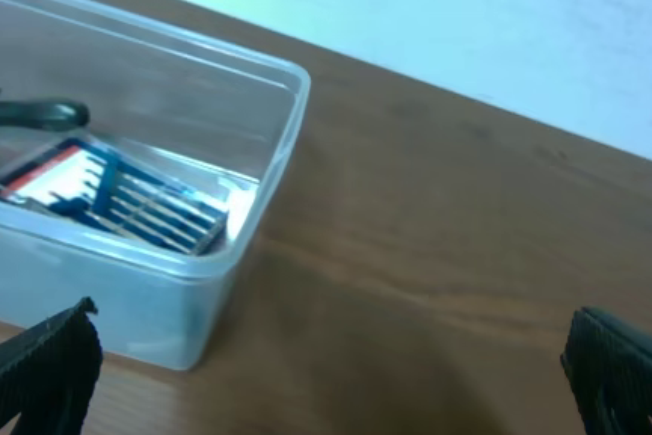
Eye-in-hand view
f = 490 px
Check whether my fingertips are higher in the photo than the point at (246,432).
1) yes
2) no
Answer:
1)
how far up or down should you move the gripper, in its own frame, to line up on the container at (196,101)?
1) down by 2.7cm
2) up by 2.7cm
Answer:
1)
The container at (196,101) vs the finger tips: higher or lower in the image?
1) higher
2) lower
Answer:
1)
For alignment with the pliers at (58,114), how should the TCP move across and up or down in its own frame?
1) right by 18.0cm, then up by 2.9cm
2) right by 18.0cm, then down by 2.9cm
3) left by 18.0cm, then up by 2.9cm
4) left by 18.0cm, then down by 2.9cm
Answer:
4)
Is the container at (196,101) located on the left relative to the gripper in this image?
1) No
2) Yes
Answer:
2)
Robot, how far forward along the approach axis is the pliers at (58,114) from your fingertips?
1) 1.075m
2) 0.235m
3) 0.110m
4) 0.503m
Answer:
2)
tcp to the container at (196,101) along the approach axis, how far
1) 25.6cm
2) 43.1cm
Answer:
1)
